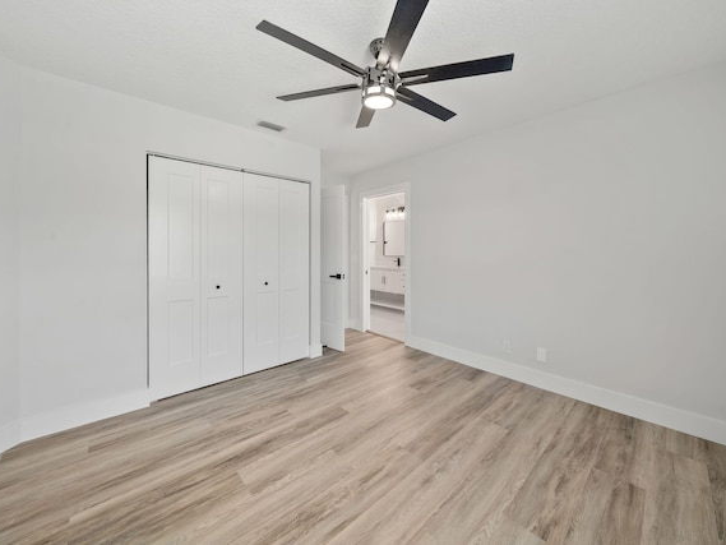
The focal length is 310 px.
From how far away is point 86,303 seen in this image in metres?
2.43

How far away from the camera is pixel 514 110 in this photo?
278 centimetres

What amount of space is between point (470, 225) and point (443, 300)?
99 cm

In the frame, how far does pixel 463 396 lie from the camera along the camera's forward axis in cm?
283

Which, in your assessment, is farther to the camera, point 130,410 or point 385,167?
point 385,167

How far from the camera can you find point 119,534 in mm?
1476

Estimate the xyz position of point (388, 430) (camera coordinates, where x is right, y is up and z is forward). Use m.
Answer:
(0.19, -1.18, 2.28)

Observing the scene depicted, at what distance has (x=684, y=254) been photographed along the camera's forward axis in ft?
7.25

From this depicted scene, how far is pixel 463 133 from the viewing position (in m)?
3.33

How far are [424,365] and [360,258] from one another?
82.2 inches

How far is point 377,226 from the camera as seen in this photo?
300 inches

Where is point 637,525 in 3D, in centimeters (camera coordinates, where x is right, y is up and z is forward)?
(135, -124, 147)

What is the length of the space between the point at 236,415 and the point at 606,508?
2.50 meters

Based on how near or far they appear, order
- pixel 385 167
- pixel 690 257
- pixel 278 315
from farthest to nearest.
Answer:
pixel 385 167 > pixel 278 315 > pixel 690 257

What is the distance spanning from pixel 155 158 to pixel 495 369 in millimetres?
3916

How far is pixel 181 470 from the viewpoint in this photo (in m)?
1.91

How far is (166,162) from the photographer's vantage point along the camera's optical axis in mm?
2774

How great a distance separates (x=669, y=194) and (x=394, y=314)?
475 centimetres

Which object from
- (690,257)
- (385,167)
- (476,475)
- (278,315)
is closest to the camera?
(476,475)

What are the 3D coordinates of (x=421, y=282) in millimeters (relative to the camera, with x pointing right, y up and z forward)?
(801, -138, 4118)

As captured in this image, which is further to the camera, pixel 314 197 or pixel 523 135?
pixel 314 197

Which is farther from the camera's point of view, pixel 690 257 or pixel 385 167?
pixel 385 167

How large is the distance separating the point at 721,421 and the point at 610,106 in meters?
2.51
